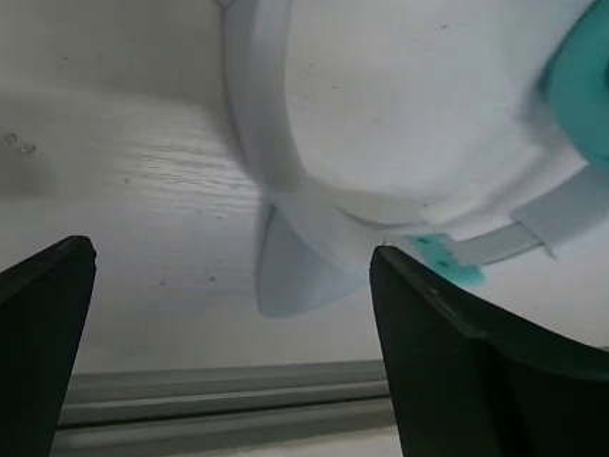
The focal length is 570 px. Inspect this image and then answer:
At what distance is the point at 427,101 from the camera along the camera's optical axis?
0.681ft

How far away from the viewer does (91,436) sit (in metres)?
0.213

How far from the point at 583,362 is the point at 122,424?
189 mm

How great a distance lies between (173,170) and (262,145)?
0.030 metres

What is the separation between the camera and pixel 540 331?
9.0 centimetres

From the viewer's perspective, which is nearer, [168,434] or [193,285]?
[193,285]

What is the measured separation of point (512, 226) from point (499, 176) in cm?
2.2

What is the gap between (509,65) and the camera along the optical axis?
218 mm

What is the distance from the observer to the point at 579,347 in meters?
0.083

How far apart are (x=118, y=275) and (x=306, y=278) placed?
0.075 m

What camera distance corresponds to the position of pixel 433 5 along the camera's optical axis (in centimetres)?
18.7

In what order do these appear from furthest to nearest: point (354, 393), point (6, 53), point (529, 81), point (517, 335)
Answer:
point (354, 393) → point (529, 81) → point (6, 53) → point (517, 335)

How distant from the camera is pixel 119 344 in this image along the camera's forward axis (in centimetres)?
19.6

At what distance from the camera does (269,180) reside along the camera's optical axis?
0.188m

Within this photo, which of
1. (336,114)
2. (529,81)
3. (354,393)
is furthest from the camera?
(354,393)

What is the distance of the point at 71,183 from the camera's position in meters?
0.157

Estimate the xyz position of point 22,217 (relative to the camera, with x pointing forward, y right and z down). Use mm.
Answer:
(155, -81, -3)

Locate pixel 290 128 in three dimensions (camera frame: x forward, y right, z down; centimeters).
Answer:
(18.4, -0.5, -3.3)

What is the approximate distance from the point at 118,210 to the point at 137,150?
20mm

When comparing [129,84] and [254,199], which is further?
[254,199]

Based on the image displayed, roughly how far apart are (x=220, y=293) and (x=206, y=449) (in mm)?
79

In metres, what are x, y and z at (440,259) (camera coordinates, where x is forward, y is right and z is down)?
(0.220, 0.051, 0.011)

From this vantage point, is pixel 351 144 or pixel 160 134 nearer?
pixel 160 134
